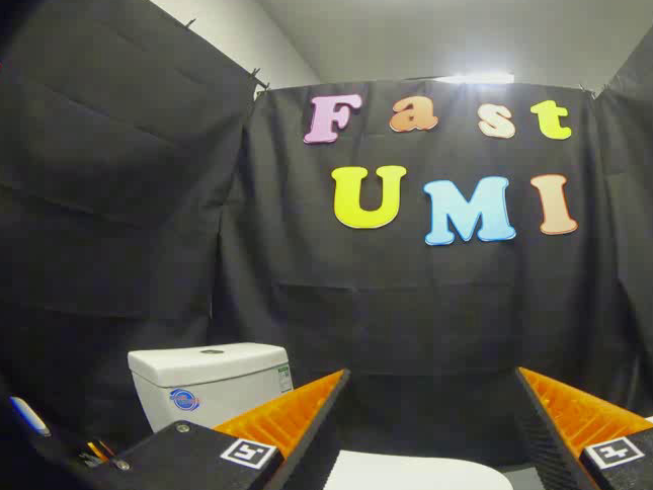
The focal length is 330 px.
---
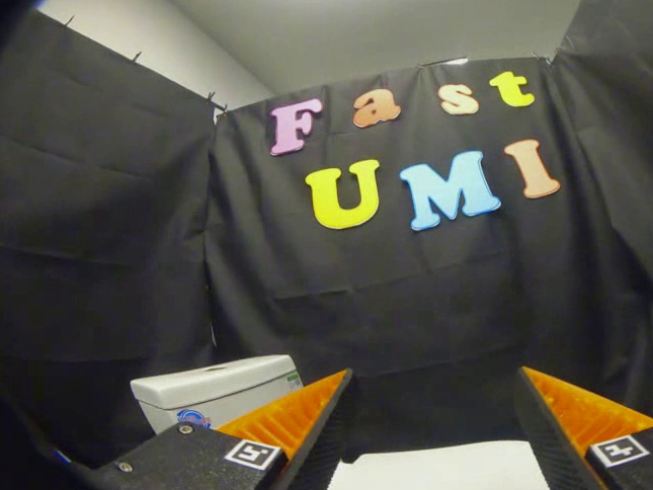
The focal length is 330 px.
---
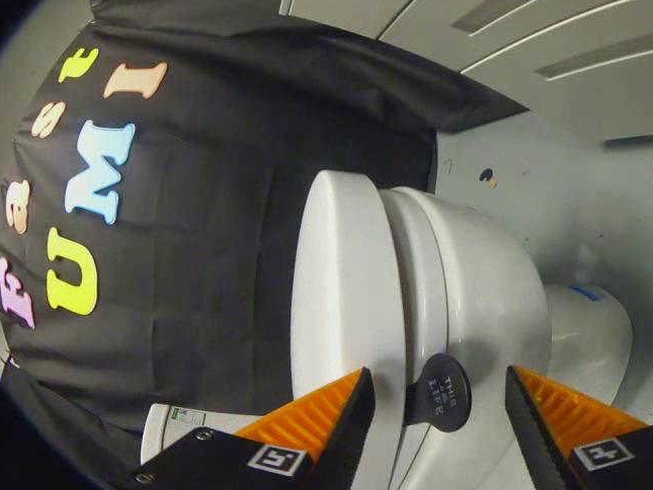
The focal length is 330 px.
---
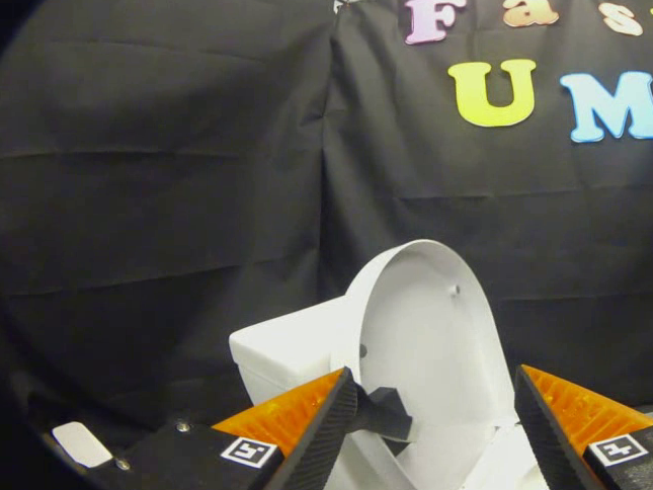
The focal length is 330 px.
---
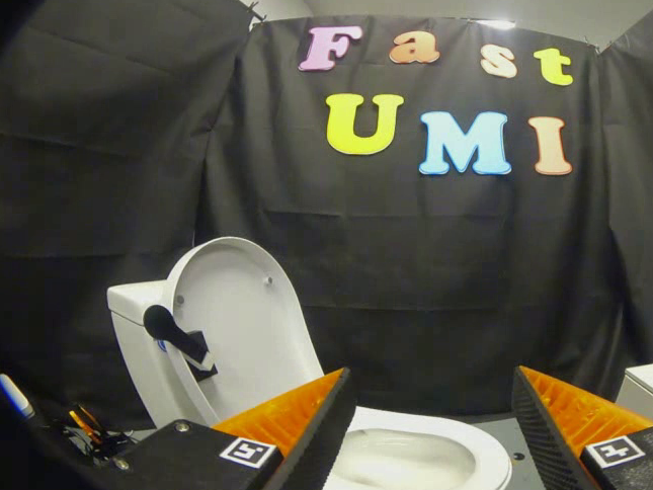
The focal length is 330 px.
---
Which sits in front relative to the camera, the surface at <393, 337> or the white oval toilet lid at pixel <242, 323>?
white oval toilet lid at pixel <242, 323>

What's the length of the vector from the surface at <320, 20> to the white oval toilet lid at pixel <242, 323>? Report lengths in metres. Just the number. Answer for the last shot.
1.97

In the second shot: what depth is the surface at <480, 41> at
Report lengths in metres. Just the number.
2.37

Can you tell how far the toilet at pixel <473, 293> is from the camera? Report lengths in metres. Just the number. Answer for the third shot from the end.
0.16

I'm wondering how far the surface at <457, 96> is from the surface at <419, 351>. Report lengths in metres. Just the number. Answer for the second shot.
1.41

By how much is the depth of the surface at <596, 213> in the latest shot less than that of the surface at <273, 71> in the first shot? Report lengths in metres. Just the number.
2.09

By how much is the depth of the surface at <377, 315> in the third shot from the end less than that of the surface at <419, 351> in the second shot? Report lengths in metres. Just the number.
0.93

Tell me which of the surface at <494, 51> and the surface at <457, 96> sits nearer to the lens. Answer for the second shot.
surface at <457, 96>

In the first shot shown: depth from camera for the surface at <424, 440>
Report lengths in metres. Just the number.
1.00

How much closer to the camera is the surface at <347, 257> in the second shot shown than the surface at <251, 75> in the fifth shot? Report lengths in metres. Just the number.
0.21

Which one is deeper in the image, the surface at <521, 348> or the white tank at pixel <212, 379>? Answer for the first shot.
surface at <521, 348>

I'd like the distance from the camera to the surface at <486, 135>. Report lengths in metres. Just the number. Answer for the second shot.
1.31

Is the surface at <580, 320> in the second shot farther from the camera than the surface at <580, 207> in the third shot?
yes

